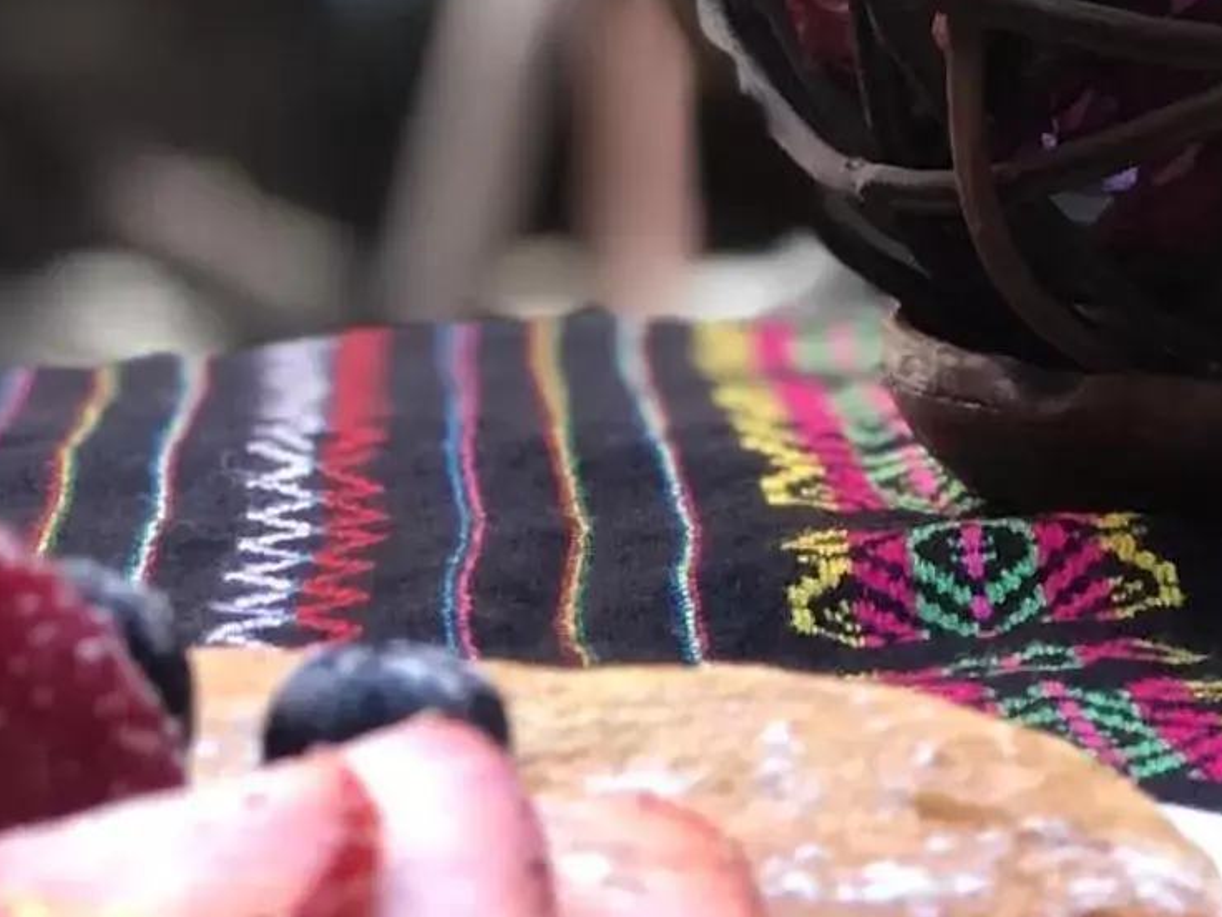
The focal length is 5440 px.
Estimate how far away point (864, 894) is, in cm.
40.7
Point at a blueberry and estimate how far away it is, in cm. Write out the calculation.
Pixel: (376, 696)
Edge pixels: (269, 710), (487, 680)
Size in the image = √((487 - 269)² + (710 - 680)²) = 220 px
Real size ≈ 1.7 cm
Depth = focal length · real size / size in the image = 5440 · 1.7 / 220 = 42.0 cm
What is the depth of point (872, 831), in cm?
41.8
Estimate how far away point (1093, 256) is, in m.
0.589
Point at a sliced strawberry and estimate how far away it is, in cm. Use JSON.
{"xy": [151, 897], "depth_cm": 37.5}
